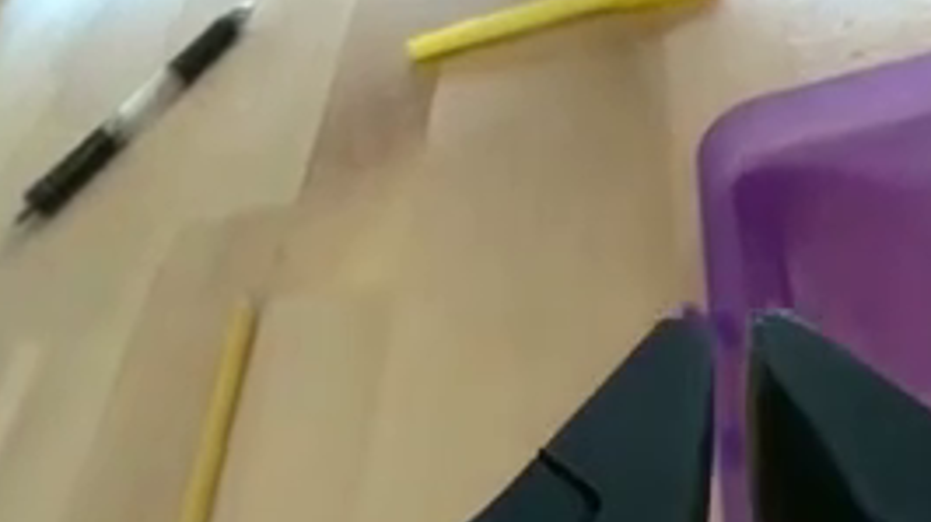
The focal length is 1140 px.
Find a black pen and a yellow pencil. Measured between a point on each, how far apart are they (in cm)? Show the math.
Black pen: pixel (117, 134), depth ≈ 47.2 cm
Yellow pencil: pixel (201, 492), depth ≈ 33.0 cm
Difference in the image plane ≈ 13.6 cm
Depth difference = 47.2 − 33.0 = 14.2 cm
Straight-line distance = √(difference in the image plane² + depth difference²) = √(13.6² + 14.2²) = 19.7 cm
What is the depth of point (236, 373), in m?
0.363
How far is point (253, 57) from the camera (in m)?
0.504
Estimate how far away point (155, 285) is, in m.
0.404
